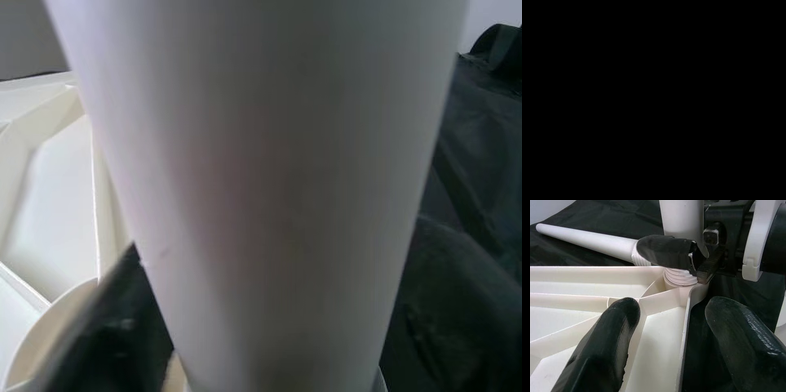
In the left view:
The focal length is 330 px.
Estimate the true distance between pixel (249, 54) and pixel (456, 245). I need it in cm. 5 centimetres
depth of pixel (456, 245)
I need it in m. 0.06 metres
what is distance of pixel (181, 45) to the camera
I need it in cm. 4 centimetres
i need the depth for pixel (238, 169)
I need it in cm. 5 centimetres
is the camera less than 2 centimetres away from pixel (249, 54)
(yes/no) no
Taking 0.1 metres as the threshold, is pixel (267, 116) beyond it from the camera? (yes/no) no
